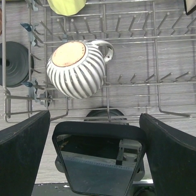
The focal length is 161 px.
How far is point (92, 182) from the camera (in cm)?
16.3
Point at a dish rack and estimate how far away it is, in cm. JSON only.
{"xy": [157, 73], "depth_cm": 37.0}
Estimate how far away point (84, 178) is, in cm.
15.9
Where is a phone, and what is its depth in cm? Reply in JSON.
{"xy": [98, 167], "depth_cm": 14.2}
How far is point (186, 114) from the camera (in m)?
0.37
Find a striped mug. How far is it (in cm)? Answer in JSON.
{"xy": [76, 69], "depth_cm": 24.1}
